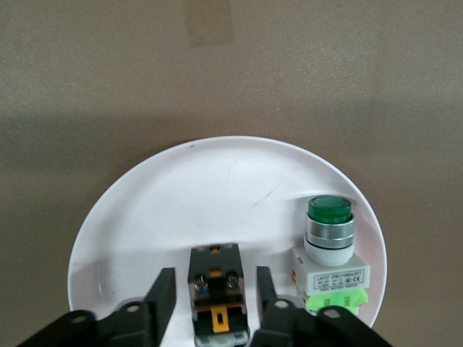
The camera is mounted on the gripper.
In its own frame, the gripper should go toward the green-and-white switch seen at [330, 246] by 62 mm right and 26 mm up.
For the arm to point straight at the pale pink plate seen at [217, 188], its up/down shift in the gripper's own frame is 56 mm up.
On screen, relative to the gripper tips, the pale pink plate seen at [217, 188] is higher.
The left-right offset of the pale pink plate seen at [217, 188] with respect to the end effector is 1 mm right.
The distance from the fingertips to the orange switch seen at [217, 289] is 17 mm.
